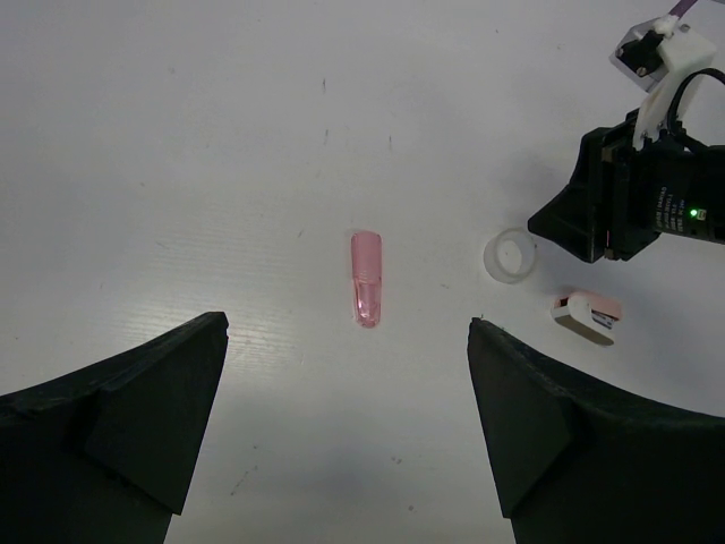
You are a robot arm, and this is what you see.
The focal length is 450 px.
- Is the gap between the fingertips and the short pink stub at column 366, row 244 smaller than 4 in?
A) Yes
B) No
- B) No
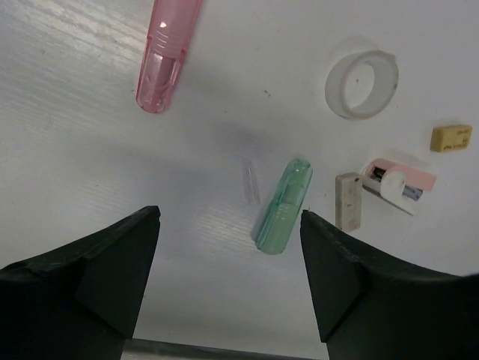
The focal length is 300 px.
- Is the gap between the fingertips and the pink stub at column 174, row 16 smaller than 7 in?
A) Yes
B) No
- A) Yes
